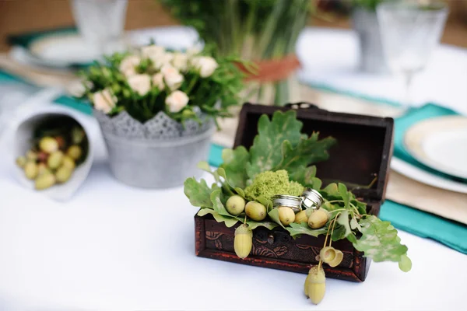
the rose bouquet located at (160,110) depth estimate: 668 millimetres
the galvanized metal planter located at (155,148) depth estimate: 673 millimetres
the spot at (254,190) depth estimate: 586 millimetres
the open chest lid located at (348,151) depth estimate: 664 millimetres
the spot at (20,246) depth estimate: 605 millimetres
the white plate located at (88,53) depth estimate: 1032 millimetres
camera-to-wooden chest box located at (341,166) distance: 665 millimetres
